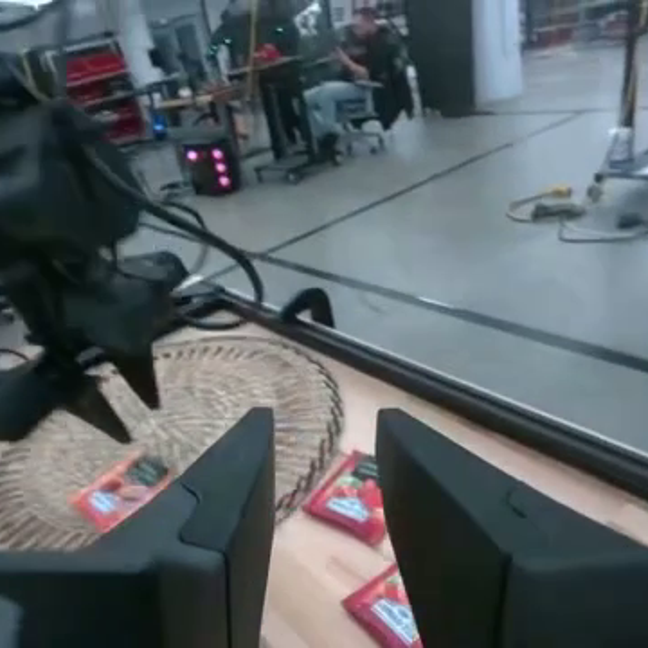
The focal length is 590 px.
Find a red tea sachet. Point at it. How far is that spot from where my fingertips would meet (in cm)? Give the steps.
Where the fingertips would meet: pixel (327, 428), depth: about 10.9 cm
Red tea sachet: pixel (137, 477), depth: about 50.0 cm
Ahead = object depth - fingertip depth = 50.0 - 10.9 = 39.1 cm
Right of the fingertips: about -12.4 cm
Down from the fingertips: about 10.9 cm
Straight-line distance = sqrt(ahead^2 + right^2 + down^2) = sqrt(39.1^2 + (-12.4)^2 + 10.9^2) = 42.4 cm
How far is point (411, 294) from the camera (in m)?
2.670
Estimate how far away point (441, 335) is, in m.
2.298
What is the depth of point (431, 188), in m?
4.009
